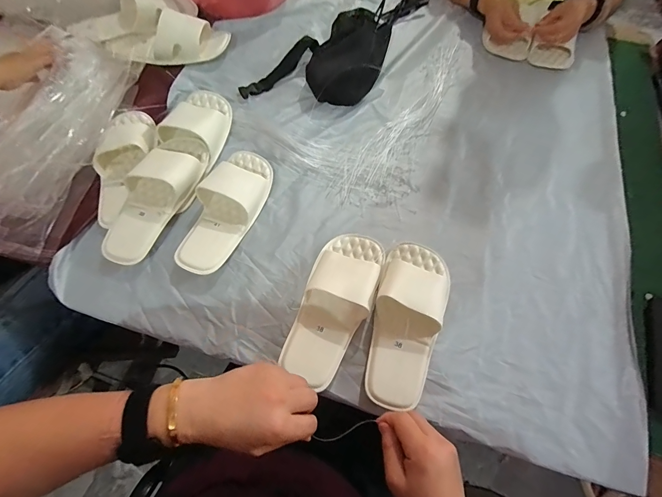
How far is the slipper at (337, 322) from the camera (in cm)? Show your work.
Edges: (366, 237), (310, 386)
True size parallel to the image plane ≈ 23.3 cm
Apparent size = √((366 − 310)² + (386 − 237)²) = 159 px
Focal length ≈ 320 px
Distance from the camera = focal length × true size / apparent size = 320 × 23.3 / 159 = 46.9 cm
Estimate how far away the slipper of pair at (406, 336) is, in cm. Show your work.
Edges: (423, 247), (386, 409)
True size parallel to the image plane ≈ 23.5 cm
Apparent size = √((423 − 386)² + (409 − 247)²) = 166 px
Distance from the camera = focal length × true size / apparent size = 320 × 23.5 / 166 = 45.3 cm
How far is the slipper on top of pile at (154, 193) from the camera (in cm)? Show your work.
Edges: (194, 138), (106, 259)
True size parallel to the image plane ≈ 24.7 cm
Apparent size = √((194 − 106)² + (259 − 138)²) = 150 px
Distance from the camera = focal length × true size / apparent size = 320 × 24.7 / 150 = 52.7 cm
